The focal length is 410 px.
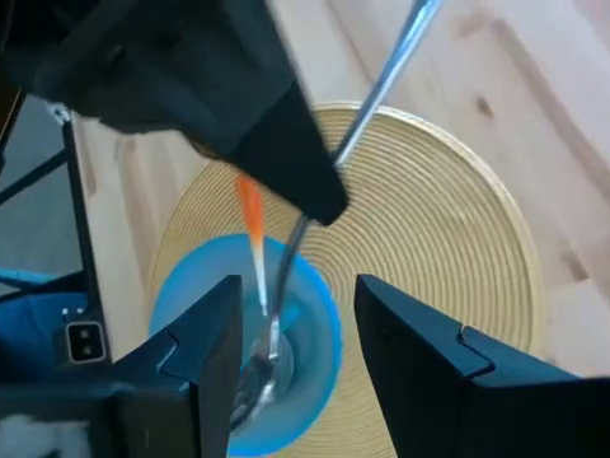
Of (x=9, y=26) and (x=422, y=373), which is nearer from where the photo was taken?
(x=422, y=373)

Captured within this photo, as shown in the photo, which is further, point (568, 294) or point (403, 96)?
point (403, 96)

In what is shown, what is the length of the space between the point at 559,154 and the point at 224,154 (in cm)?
31.6

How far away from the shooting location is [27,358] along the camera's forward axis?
67.6cm

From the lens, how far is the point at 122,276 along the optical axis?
1.517ft

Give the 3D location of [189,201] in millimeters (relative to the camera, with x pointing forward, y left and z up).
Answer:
(446, 126, 30)

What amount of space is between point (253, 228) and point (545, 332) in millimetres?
225

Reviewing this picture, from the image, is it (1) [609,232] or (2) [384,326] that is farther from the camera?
(1) [609,232]

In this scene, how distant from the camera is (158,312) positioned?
36.5cm

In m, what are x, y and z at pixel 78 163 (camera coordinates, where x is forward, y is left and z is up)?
(0.523, 0.300, 0.087)

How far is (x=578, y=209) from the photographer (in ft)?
1.062

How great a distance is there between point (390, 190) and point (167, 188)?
0.249 meters

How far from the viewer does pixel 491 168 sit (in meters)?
0.350

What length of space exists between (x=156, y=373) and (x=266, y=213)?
35.6 cm

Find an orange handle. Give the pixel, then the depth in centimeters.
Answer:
[249,229], 31.5 centimeters

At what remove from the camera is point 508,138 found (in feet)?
1.147

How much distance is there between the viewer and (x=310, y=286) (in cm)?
32.3

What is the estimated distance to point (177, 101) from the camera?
0.099m
